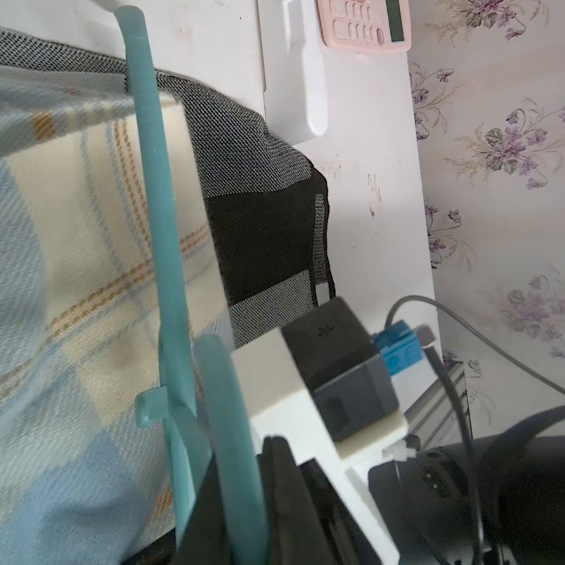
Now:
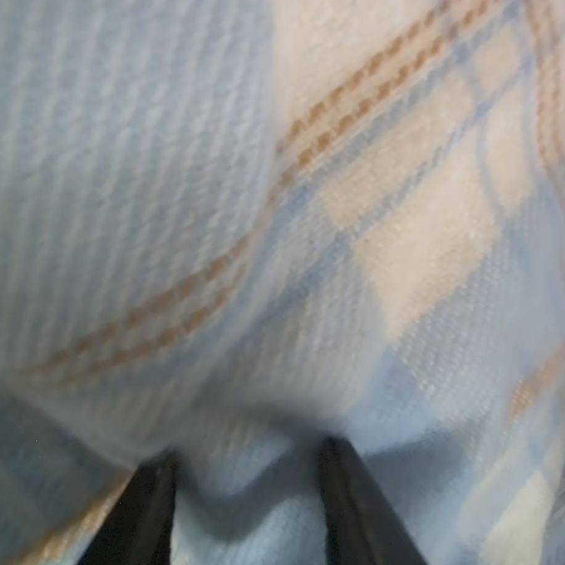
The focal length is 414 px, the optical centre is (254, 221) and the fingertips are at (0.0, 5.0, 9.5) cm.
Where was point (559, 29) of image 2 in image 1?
[186, 280]
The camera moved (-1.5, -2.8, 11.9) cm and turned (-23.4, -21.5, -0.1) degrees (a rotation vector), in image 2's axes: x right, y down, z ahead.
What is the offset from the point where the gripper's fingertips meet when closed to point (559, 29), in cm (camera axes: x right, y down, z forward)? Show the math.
Same point in image 1: (186, 280)
Lens distortion: small
With the camera's turn undone = (186, 280) rotated by (23.4, 21.5, 0.1) degrees = (346, 105)
Disparity in x = 346 − 559 = -213 px
Pixels from centre = 346 − 254 = 92 px
Depth = (focal length × move right − pixels from centre × move ahead) / disparity = (414 × (-1.5) − 92 × 11.9) / (-213) = (-621 − 1094.8) / (-213) = -1715.8 / (-213) = 8.1 cm
Right of the camera ≈ 6.0 cm
Down from the camera ≈ -3.5 cm
From the fingertips = (right, down, depth) − fingertips = (6.0, -3.5, 8.1) − (0.0, 5.0, 9.5) = (6.0, -8.5, -1.4) cm
Would the fingertips close on that exact spot? no
